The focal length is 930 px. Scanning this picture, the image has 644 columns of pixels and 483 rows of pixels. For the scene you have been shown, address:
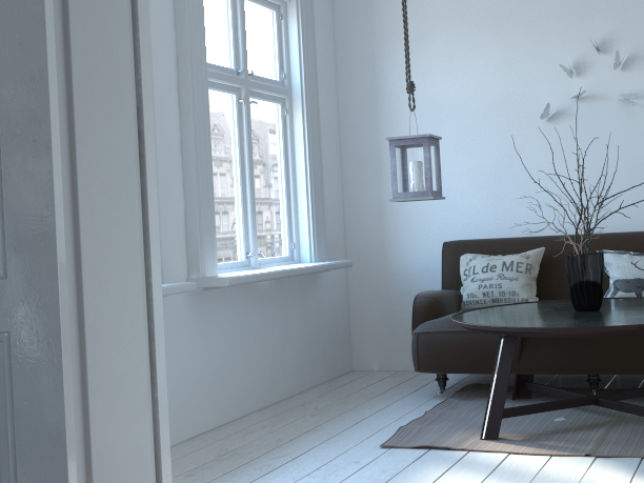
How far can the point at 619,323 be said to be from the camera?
12.2ft

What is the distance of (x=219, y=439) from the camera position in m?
4.44

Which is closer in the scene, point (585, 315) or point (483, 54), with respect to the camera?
point (585, 315)

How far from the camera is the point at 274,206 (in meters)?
5.51

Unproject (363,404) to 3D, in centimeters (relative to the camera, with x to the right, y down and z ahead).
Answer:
(22, 87, 502)

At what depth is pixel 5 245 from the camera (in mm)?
2083

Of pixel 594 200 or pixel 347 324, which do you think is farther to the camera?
pixel 347 324

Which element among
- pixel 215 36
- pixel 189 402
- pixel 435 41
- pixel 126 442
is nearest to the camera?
pixel 126 442

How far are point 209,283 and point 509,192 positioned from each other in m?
2.16

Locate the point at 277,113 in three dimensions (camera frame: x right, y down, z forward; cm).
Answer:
(-27, -77, 560)

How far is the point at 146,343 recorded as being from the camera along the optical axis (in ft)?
7.70

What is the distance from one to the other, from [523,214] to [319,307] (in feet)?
4.56

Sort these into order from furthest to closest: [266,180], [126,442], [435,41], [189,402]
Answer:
[435,41]
[266,180]
[189,402]
[126,442]

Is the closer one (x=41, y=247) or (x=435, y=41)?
(x=41, y=247)

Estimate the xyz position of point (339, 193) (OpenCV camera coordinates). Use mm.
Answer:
(116, -320, 6163)

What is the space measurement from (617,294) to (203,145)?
2.34 m

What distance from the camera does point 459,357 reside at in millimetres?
4879

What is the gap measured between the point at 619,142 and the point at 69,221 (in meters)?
4.08

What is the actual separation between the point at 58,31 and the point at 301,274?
312cm

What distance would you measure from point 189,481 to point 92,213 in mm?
1851

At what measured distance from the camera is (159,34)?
4.41 meters

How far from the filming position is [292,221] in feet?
18.5

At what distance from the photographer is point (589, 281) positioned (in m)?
4.21
